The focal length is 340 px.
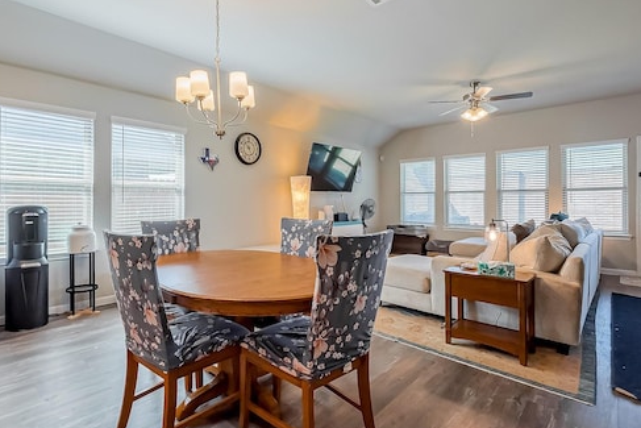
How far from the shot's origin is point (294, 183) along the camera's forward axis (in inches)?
218

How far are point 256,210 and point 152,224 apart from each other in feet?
8.32

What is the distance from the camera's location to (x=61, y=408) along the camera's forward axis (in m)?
1.84

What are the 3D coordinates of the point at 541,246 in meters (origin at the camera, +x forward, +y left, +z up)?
(2.87, -1.70, -0.25)

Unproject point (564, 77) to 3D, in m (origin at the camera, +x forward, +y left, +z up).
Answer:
(4.56, -3.02, 1.73)

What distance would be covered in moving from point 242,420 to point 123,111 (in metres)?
3.45

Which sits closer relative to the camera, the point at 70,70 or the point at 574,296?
the point at 574,296

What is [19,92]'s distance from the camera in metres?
2.94

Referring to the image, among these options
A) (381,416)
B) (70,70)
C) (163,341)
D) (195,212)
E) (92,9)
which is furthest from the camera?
(195,212)

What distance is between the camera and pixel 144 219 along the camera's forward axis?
394 centimetres

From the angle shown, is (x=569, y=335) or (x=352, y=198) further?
(x=352, y=198)

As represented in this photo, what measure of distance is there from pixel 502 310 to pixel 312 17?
2.87m

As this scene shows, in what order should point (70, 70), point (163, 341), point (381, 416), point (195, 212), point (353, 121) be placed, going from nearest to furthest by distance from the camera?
point (163, 341)
point (381, 416)
point (70, 70)
point (195, 212)
point (353, 121)

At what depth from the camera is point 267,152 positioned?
5.33 meters

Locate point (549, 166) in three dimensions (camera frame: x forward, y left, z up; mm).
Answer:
(6059, -3743, 801)

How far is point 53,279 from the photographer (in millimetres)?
3241

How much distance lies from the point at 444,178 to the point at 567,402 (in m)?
5.33

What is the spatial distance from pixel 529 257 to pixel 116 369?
10.6 ft

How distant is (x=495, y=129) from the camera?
6533 mm

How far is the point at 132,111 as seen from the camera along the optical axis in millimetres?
3743

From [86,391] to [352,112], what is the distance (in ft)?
17.7

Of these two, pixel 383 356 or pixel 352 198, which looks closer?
pixel 383 356

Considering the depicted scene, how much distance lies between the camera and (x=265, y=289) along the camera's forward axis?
62.4 inches
